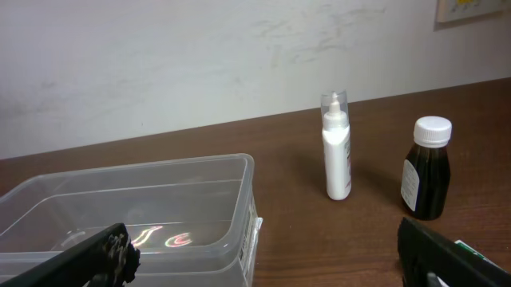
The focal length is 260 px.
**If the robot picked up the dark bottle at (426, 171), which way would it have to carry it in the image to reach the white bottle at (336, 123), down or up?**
up

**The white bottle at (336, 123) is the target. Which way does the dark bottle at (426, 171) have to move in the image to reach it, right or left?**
left

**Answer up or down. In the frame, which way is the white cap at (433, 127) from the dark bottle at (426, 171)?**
up

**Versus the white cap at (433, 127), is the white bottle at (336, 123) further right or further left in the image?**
left

